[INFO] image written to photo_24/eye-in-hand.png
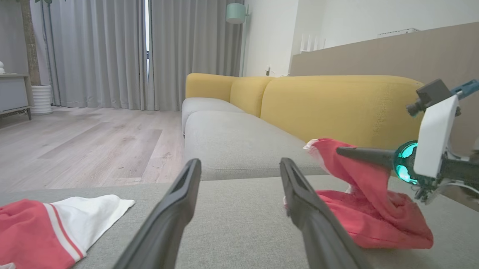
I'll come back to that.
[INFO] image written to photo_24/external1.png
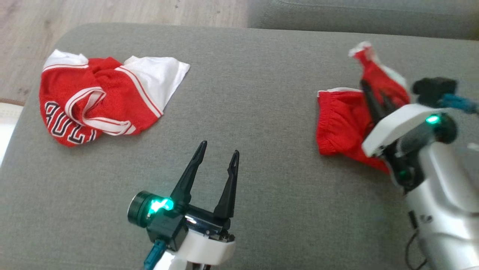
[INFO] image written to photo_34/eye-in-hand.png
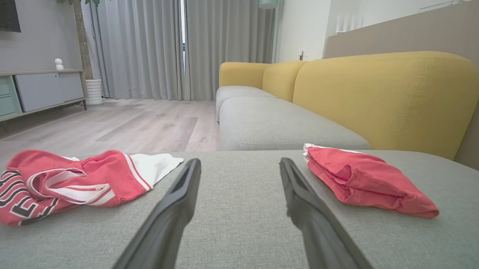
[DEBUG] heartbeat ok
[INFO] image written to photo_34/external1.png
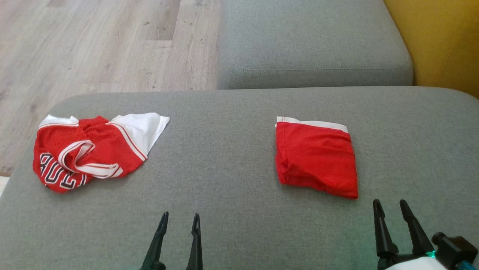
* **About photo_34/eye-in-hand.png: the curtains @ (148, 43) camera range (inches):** 135
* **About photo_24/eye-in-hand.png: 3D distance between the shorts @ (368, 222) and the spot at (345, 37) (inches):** 70
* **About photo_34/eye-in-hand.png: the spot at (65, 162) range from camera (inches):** 14
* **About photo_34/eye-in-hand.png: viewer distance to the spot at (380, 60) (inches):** 34
